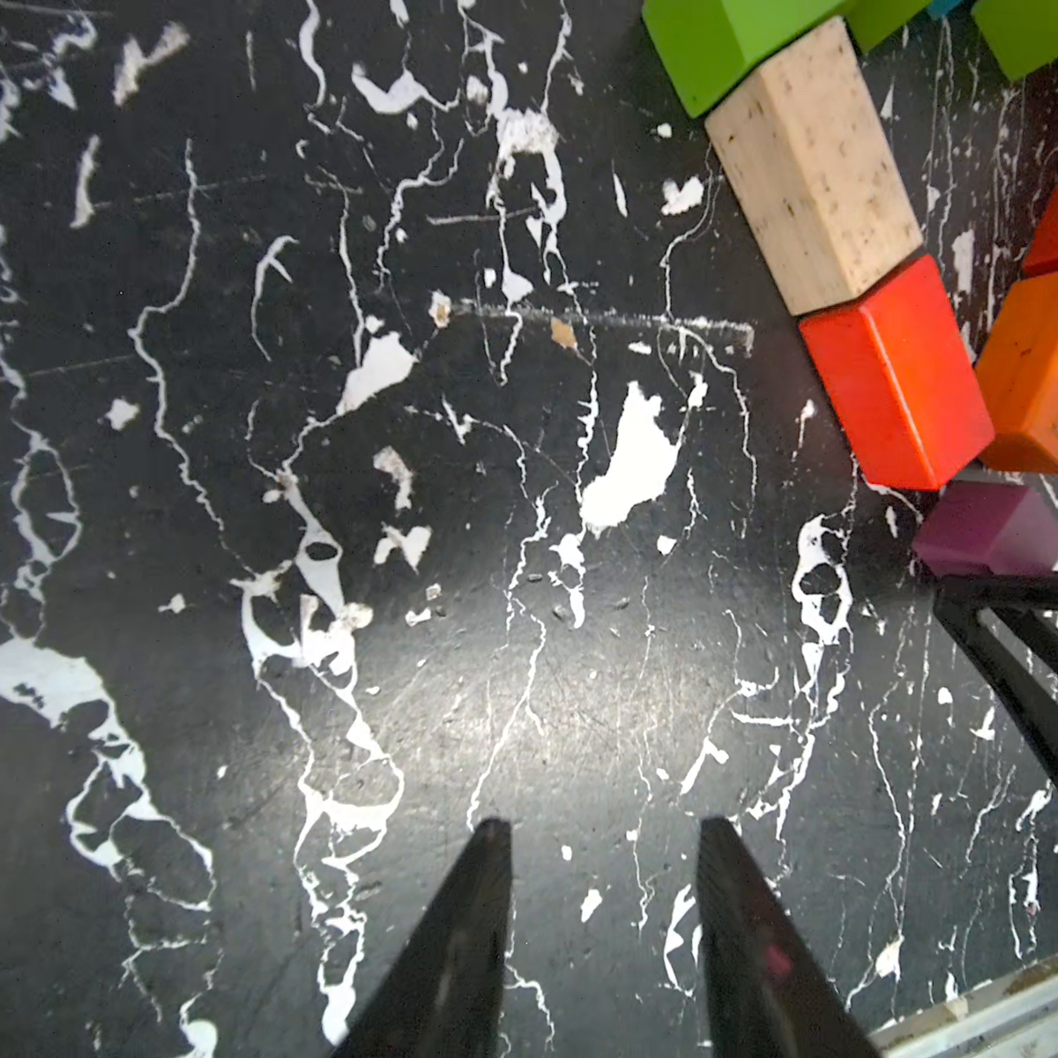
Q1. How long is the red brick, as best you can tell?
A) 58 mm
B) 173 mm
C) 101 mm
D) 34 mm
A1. A

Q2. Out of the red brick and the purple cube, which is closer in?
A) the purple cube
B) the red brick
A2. B

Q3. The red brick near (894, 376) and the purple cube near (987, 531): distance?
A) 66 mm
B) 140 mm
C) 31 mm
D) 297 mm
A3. A

